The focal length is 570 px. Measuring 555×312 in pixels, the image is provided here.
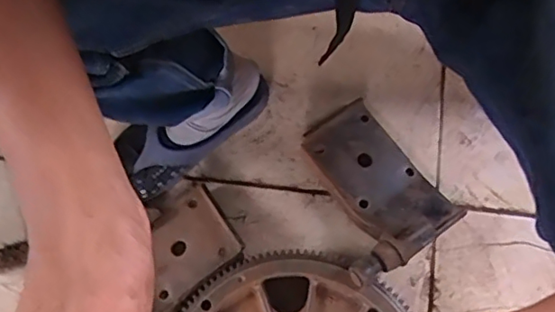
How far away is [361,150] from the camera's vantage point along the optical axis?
73.7cm

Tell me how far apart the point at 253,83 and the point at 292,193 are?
0.152 metres

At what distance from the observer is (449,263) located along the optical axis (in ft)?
2.323

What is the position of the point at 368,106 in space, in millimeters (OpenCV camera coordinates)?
(121, -65, 761)

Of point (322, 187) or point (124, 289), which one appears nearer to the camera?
point (124, 289)

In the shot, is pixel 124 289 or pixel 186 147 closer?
pixel 124 289

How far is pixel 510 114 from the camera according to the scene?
0.422m

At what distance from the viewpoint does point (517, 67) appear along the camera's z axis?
0.418 metres

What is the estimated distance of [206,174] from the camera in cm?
76.3

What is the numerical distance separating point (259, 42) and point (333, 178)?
21.2 centimetres

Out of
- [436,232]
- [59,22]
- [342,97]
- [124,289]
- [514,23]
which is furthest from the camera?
[342,97]

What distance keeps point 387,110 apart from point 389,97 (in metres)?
0.020

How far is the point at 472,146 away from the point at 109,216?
2.037 feet

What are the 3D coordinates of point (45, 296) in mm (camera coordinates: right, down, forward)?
(-77, 47, 190)

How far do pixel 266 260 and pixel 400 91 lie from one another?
292 millimetres

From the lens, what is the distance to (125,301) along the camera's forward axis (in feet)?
0.625

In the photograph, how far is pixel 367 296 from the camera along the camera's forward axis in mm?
664

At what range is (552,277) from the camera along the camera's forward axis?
698 millimetres

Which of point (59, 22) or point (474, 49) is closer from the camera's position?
point (59, 22)

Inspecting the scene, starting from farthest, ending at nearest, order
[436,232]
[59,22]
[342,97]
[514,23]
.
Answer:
[342,97] → [436,232] → [514,23] → [59,22]

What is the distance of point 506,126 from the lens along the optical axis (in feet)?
1.424

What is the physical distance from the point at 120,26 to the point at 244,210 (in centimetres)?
41.4

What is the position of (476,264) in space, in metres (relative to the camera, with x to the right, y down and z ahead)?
(0.246, 0.134, 0.707)
